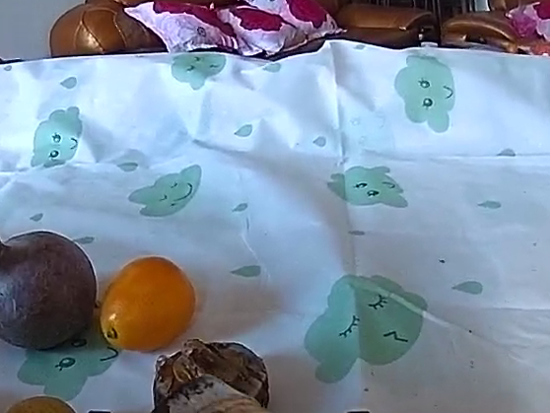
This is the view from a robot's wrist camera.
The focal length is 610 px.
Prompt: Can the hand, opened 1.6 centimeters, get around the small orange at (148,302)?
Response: no

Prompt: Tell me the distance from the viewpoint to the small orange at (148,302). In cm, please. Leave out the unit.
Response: 22.6

